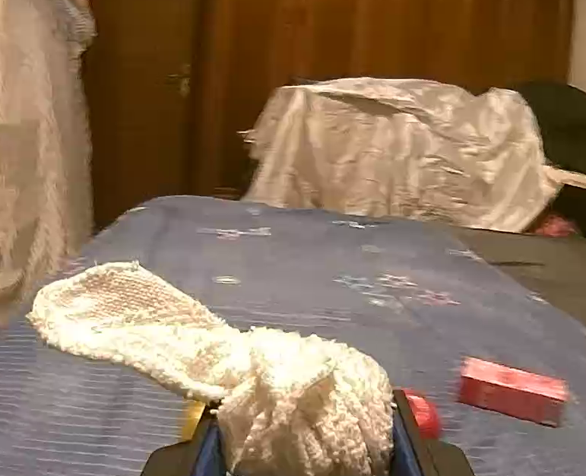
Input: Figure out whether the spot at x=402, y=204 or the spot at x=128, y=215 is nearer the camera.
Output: spot at x=128, y=215
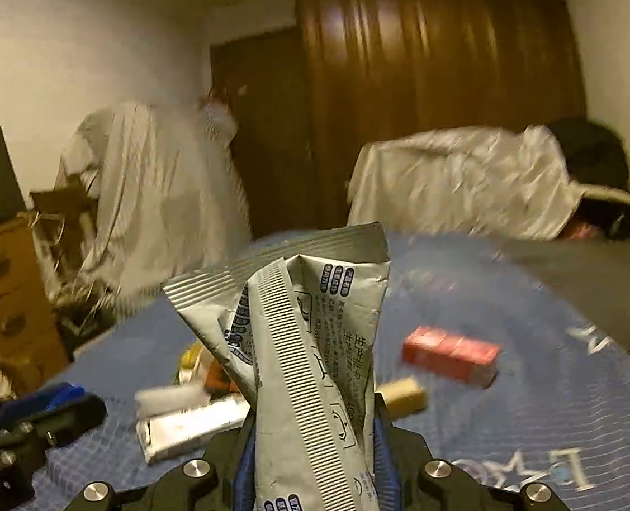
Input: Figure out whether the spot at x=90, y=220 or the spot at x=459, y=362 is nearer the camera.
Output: spot at x=459, y=362
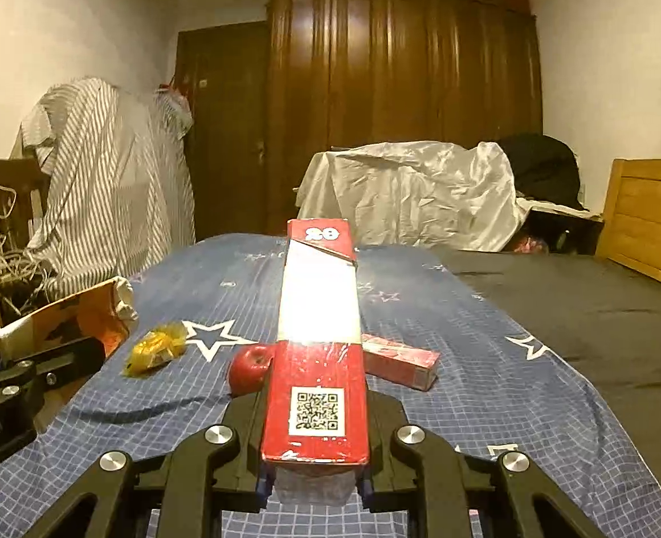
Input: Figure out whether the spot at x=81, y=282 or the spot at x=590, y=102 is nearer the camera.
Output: spot at x=81, y=282
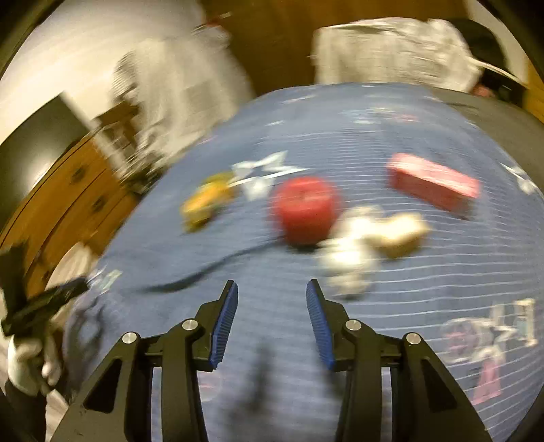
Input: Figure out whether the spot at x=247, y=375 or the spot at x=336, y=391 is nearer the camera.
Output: spot at x=336, y=391
